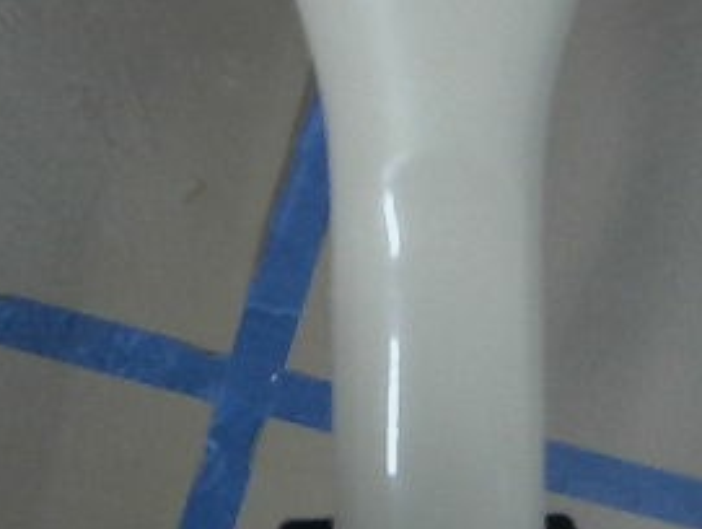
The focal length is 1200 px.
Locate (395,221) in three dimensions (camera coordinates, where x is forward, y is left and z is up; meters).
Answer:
(0.124, -0.005, 0.004)

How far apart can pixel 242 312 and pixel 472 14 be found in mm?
99

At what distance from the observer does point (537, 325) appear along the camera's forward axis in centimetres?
12.9

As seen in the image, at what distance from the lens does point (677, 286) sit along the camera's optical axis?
20.8cm

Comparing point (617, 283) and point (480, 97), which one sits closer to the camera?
point (480, 97)

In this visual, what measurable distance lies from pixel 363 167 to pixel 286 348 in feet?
0.298

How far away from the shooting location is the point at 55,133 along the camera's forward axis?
197 mm

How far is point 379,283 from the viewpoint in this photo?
125 millimetres

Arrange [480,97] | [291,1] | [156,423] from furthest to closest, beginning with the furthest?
[156,423], [291,1], [480,97]

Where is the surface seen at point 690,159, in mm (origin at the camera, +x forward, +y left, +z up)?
(199, -57, 18)

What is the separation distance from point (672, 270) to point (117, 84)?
9.9cm

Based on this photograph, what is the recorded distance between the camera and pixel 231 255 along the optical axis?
0.205 m

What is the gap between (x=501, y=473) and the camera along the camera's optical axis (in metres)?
0.128

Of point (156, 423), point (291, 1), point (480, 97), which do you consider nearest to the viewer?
point (480, 97)

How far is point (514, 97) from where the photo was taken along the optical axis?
0.123m

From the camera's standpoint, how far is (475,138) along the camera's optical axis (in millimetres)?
123

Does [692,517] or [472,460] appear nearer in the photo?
[472,460]

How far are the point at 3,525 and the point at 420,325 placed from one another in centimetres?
13.0

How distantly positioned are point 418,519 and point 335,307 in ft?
0.078

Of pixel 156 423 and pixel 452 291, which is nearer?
pixel 452 291

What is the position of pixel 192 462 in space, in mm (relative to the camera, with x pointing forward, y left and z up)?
(221, 29, -36)

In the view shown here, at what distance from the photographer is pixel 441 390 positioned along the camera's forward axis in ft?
0.412

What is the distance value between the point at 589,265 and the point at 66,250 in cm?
9.0
